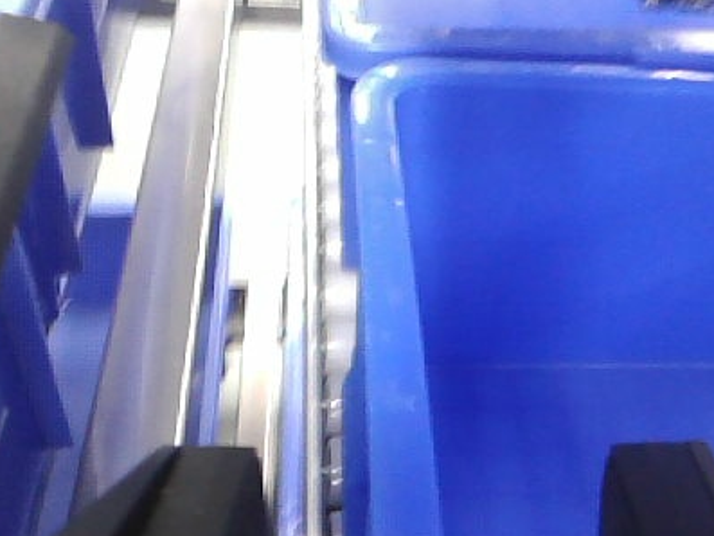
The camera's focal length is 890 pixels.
1. How far is the spot at pixel x=414, y=335 from where the picture was taken?
24 cm or so.
2. Is the spot at pixel x=511, y=103 more in the foreground than the spot at pixel x=169, y=319? (yes/no)
Yes
3. How much deeper does the spot at pixel x=666, y=22 sit in the image than the spot at pixel x=653, y=162?
That's about 33 cm.
4. What's the distance between the spot at pixel x=653, y=162 and the spot at pixel x=427, y=254?
11 cm
